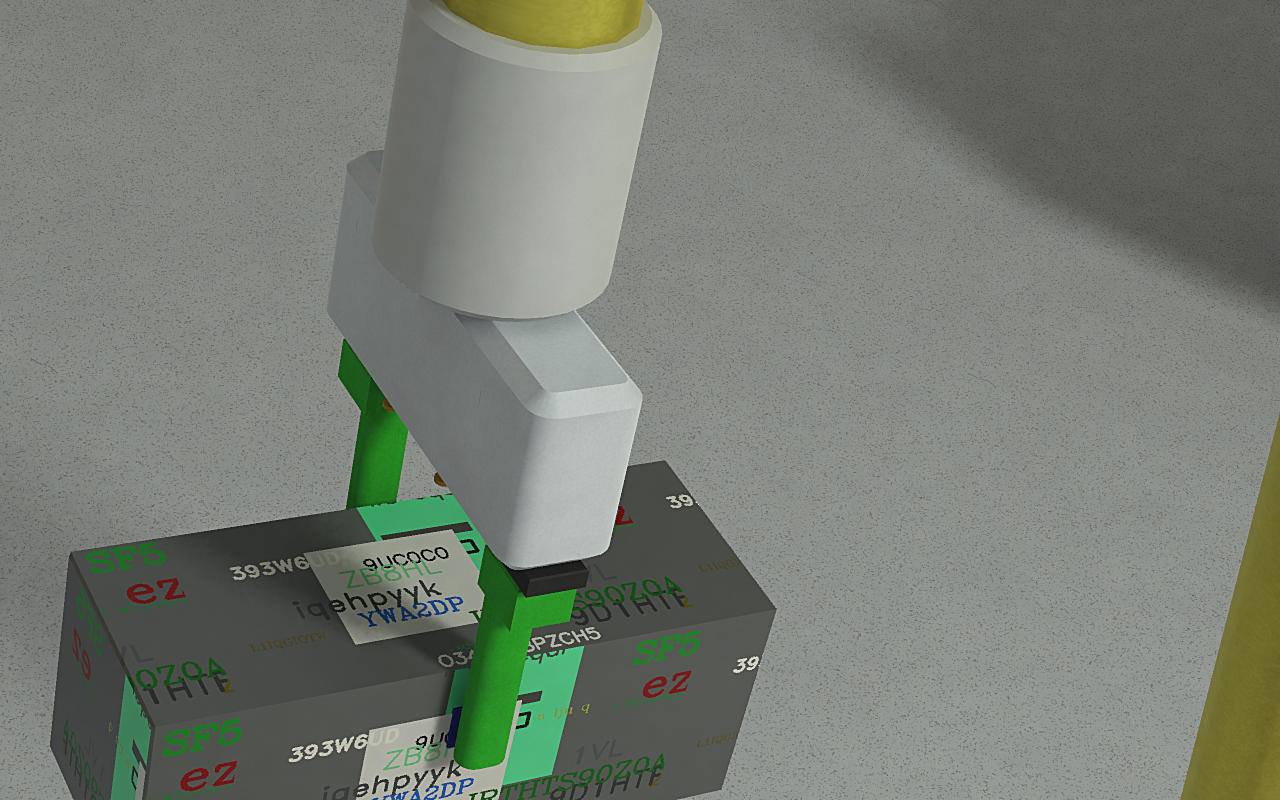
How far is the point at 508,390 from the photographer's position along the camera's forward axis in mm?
634

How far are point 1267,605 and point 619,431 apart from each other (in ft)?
0.754

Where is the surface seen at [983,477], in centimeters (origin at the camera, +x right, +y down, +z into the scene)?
(18.7, 4.2, 143.9)

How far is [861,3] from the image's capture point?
6.297 ft

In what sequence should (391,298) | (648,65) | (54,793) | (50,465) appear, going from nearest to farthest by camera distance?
1. (648,65)
2. (391,298)
3. (54,793)
4. (50,465)

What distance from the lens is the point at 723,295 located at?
1550 mm

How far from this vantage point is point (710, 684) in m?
0.754

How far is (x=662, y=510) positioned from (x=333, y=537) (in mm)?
100

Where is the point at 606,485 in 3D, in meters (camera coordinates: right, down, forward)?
(-0.008, 0.021, 0.647)

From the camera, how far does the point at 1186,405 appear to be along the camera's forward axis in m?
1.536

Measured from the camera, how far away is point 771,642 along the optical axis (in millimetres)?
1289

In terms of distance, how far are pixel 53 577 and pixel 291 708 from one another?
1.934 feet

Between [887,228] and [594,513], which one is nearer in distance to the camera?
[594,513]

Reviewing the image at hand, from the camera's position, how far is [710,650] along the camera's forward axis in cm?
74.5

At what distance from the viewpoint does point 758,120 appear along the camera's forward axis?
68.52 inches

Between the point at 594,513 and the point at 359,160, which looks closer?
the point at 594,513

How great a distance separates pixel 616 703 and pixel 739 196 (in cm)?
93.9

